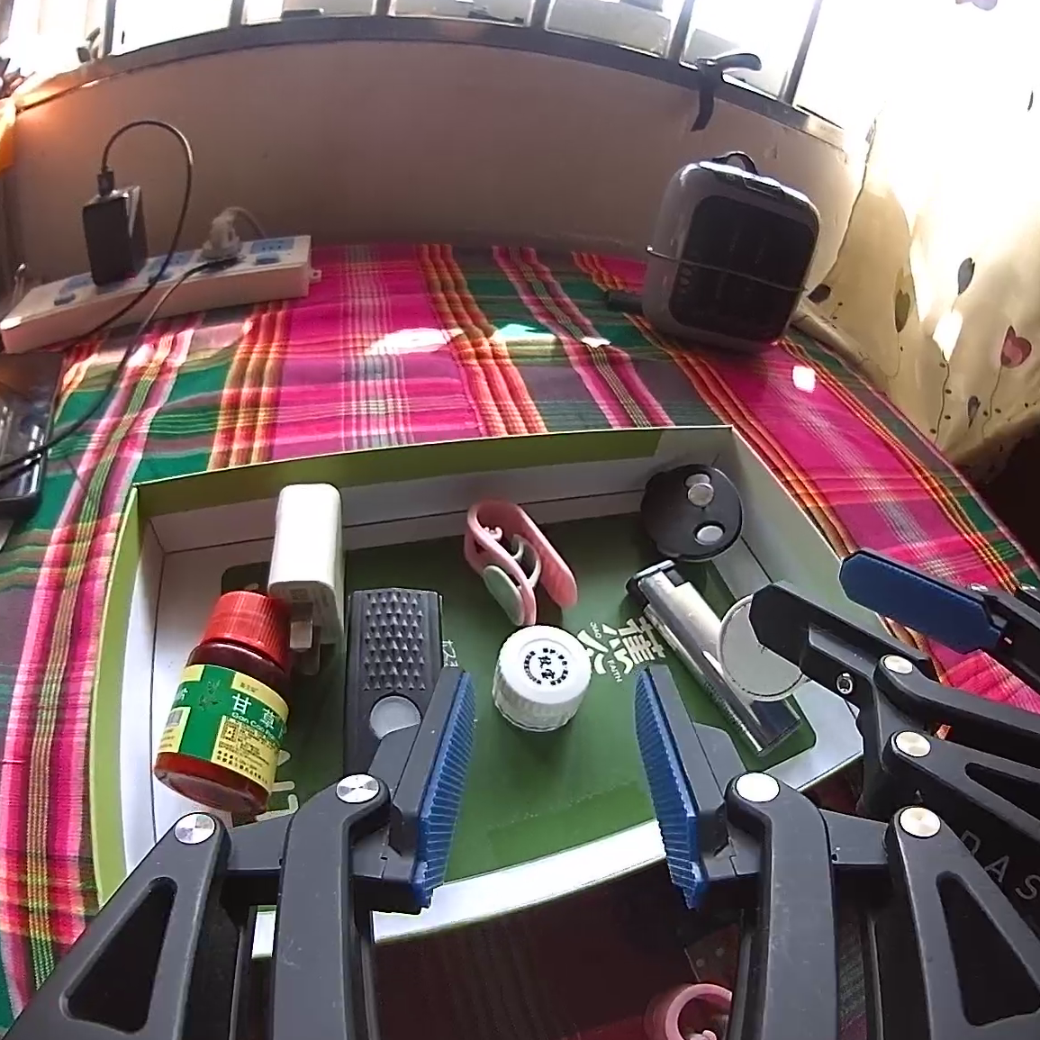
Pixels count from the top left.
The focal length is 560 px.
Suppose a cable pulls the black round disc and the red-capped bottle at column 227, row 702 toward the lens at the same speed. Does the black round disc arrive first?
no
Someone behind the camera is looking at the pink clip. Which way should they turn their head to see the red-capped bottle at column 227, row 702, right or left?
left
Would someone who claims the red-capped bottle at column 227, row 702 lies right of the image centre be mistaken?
yes
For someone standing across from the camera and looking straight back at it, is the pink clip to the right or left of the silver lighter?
right
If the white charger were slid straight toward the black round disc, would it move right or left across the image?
right
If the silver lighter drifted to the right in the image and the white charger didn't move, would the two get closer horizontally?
no
